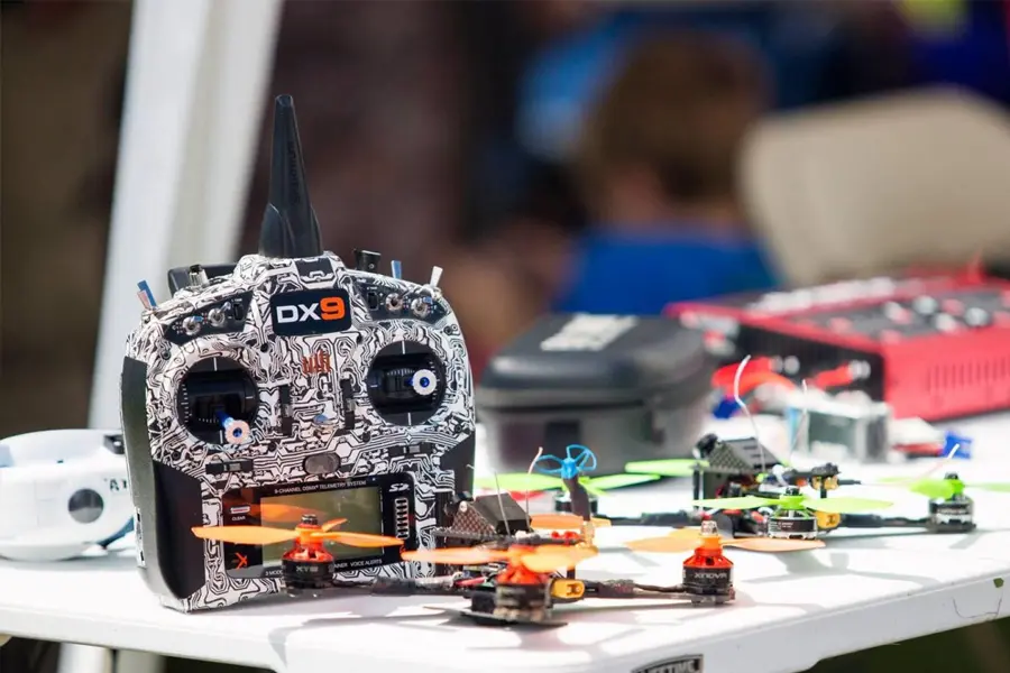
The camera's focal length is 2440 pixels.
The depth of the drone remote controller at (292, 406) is 1.28m.
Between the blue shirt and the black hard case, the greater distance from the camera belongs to the blue shirt.
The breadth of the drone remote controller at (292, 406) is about 0.19m.
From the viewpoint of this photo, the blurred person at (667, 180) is 3.08m away.
